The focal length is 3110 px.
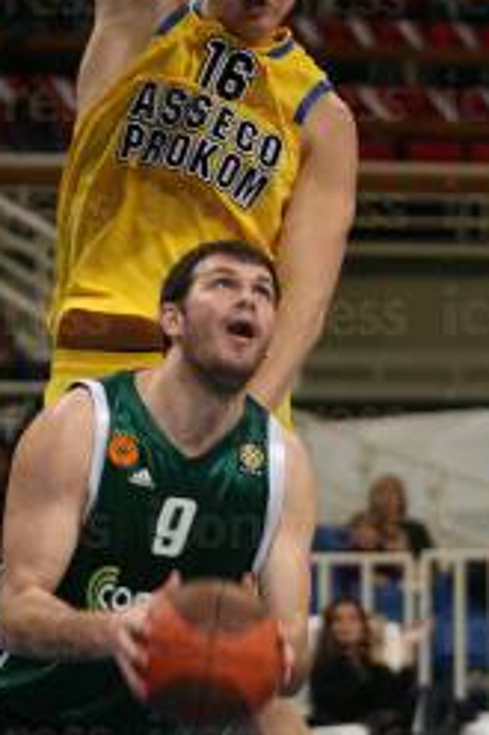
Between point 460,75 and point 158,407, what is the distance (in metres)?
19.1

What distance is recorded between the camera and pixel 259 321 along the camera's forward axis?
19.0 feet

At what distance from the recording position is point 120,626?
536 cm

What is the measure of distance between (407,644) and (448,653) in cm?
124

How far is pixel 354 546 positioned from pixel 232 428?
36.3 ft

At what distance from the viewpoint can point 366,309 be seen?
22.5 m

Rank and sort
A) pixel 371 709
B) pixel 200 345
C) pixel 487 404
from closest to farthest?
pixel 200 345 < pixel 371 709 < pixel 487 404

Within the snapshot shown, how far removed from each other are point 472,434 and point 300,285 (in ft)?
40.1

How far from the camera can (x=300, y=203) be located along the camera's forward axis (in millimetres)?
6760

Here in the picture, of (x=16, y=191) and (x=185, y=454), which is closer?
(x=185, y=454)

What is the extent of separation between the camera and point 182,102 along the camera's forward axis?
21.7 feet

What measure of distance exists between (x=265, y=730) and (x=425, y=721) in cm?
944

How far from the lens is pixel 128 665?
5.29 m

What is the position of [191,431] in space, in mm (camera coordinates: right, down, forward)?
(-103, 123, 6009)

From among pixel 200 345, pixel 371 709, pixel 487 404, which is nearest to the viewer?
pixel 200 345

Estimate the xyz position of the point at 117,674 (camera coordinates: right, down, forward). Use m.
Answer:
(-0.25, 0.60, 6.03)

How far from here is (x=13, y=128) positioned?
22.5 metres

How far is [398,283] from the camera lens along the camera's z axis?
2278 cm

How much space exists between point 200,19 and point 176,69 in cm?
13

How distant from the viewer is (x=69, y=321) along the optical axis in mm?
6627

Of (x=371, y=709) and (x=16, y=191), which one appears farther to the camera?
(x=16, y=191)

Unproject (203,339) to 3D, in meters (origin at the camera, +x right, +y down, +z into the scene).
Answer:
(-0.08, -0.05, 5.83)
